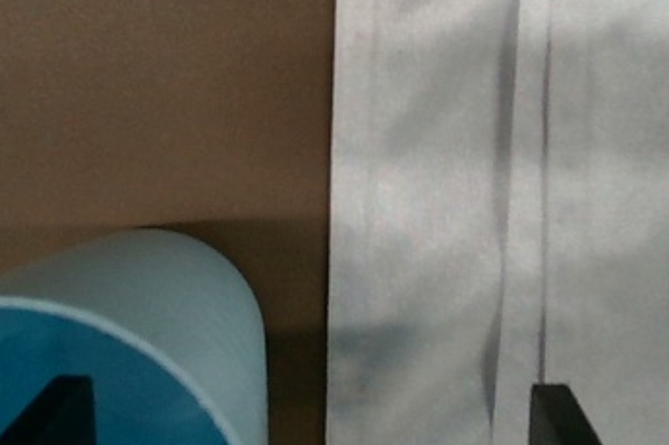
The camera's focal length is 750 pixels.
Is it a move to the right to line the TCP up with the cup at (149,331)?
No.
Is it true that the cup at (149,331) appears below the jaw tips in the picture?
No.
